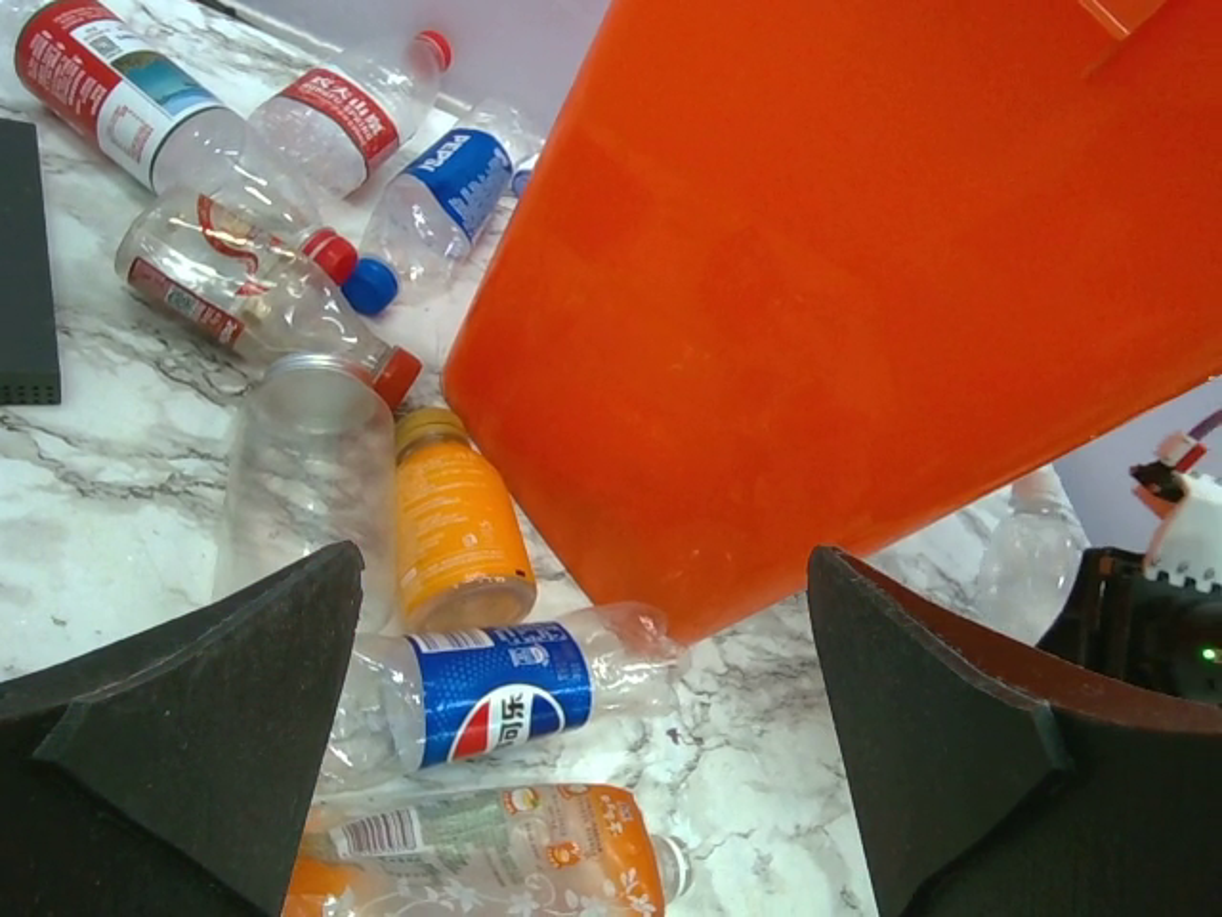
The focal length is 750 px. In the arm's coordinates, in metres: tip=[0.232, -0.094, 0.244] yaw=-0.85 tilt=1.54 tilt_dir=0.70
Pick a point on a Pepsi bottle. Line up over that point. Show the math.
Pepsi bottle: at (430, 698)
Going straight down, the gripper lands at: (317, 809)
Offset right in the picture ≈ 0.024 m
Offset up in the picture ≈ 0.033 m
Picture right, in the arm's axes = (cos(yaw), sin(yaw)) = (cos(-0.85), sin(-0.85)) = (0.660, -0.751)
Picture up, in the arm's axes = (-sin(yaw), cos(yaw)) = (0.751, 0.660)
Move = offset right × picture right + offset up × picture up = 0.024 × (0.660, -0.751) + 0.033 × (0.751, 0.660) = (0.041, 0.004) m
New position = tip + move = (0.232, -0.094) + (0.041, 0.004) = (0.273, -0.090) m
Length of the move = √(0.041² + 0.004²) = 0.041 m
Lined up already (within 0.02 m)? 0.041 ≥ 0.02, so no
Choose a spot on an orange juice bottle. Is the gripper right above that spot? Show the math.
Orange juice bottle: at (464, 562)
Going straight down, the gripper lands at: (317, 809)
Offset right in the picture ≈ 0.029 m
Offset up in the picture ≈ 0.095 m
Picture right, in the arm's axes = (cos(yaw), sin(yaw)) = (cos(-0.85), sin(-0.85)) = (0.660, -0.751)
Picture up, in the arm's axes = (-sin(yaw), cos(yaw)) = (0.751, 0.660)
Move = offset right × picture right + offset up × picture up = 0.029 × (0.660, -0.751) + 0.095 × (0.751, 0.660) = (0.090, 0.041) m
New position = tip + move = (0.232, -0.094) + (0.090, 0.041) = (0.322, -0.053) m
Length of the move = √(0.090² + 0.041²) = 0.099 m
Lined up (within 0.02 m)? 0.099 ≥ 0.02, so no
